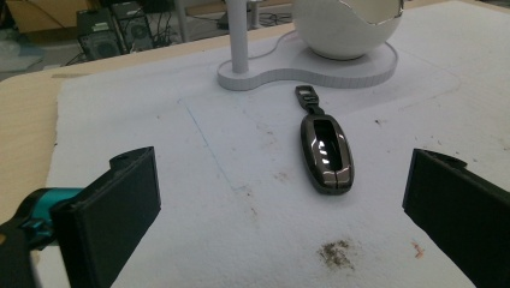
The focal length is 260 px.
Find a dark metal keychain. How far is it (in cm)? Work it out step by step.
Pixel: (326, 151)
Edge pixels: (302, 144), (343, 134)
Span in pixels = sqrt((343 - 302)^2 + (144 - 134)^2) = 42 px
Actual span ≈ 3.8 cm
Distance from the camera = focal length * actual span / span in pixels = 260 * 3.8 / 42 = 23.5 cm
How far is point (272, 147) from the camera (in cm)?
24.6
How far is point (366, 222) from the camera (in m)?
0.19
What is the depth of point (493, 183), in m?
0.21
